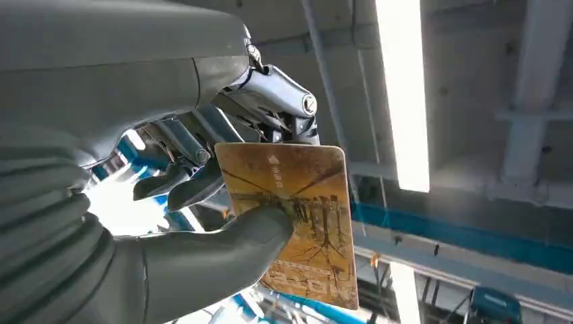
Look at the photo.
### Depth reading at point (x=425, y=262)?
about 2.17 metres

### distance from camera to point (x=511, y=244)?
about 1.91 metres

### Along the viewing direction, how far away is point (x=453, y=278)?
about 2.07 metres

### What's the depth of point (x=484, y=274) in this frame?
about 2.01 metres

### Are the camera and point (x=375, y=250) separated by more than 5 metres?
no

### Find the depth of point (x=463, y=264).
about 2.08 metres

### What's the range from the camera to point (x=454, y=173)?
about 1.85 metres

